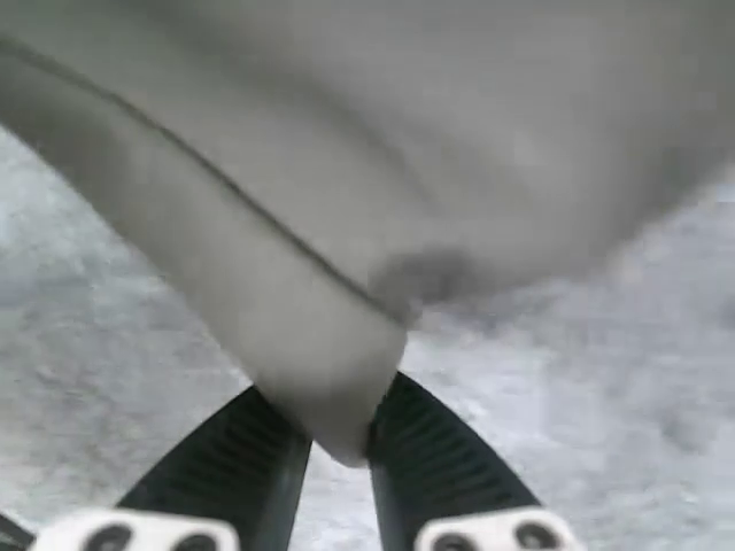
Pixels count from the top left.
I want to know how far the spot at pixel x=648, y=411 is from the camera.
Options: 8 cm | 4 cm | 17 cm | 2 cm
17 cm
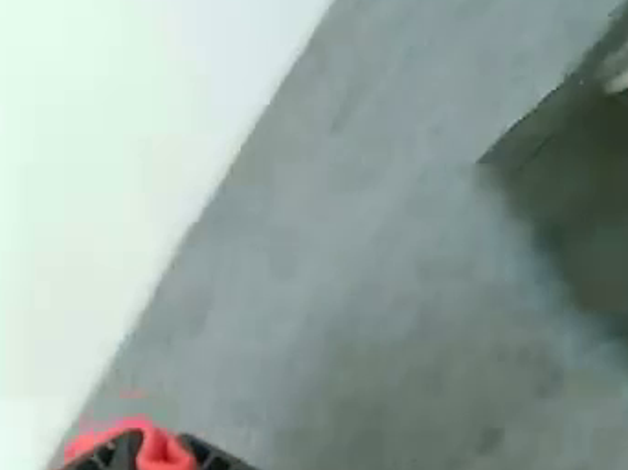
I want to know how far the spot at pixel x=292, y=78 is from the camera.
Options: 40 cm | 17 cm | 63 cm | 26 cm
63 cm
